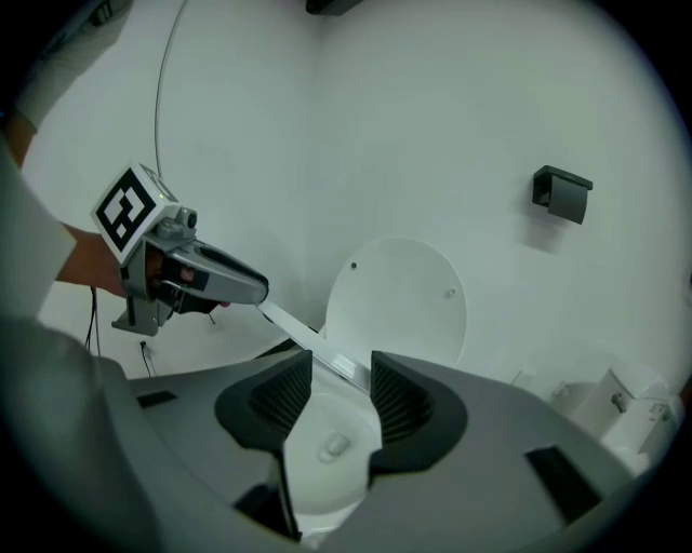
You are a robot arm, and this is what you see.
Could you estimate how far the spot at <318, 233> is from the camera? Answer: 88.9cm.
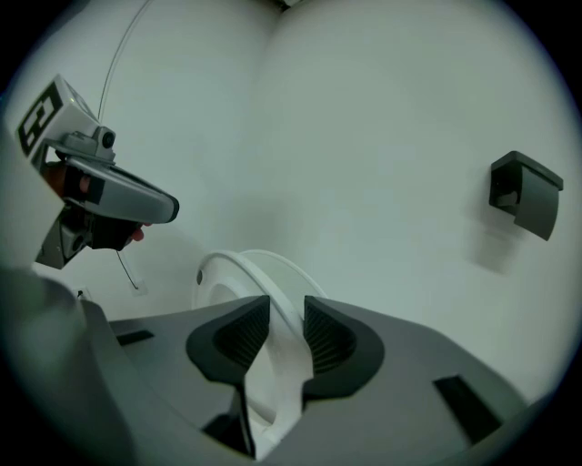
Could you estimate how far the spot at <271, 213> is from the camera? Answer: 39.4cm.
